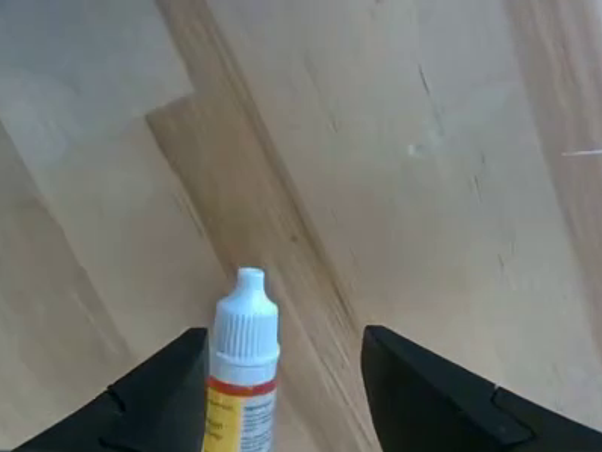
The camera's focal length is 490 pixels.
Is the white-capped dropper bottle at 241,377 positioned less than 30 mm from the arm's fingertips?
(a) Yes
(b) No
(a)
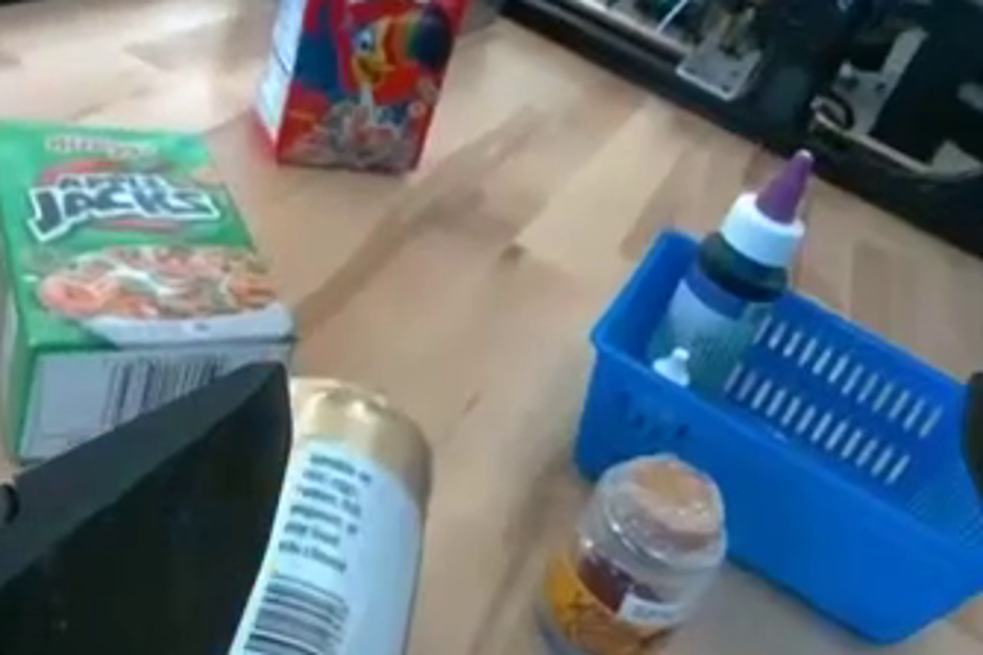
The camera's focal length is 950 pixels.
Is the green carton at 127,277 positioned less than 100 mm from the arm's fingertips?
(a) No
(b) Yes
(a)
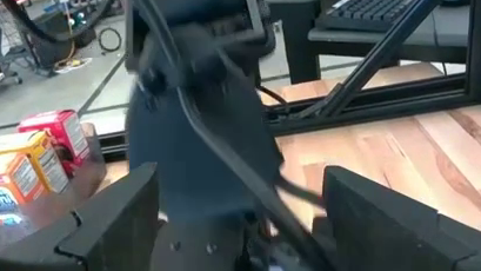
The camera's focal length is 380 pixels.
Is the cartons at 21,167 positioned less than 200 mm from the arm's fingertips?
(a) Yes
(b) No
(b)
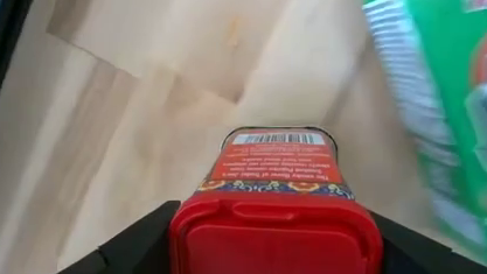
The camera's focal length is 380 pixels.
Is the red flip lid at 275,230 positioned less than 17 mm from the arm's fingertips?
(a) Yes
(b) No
(b)
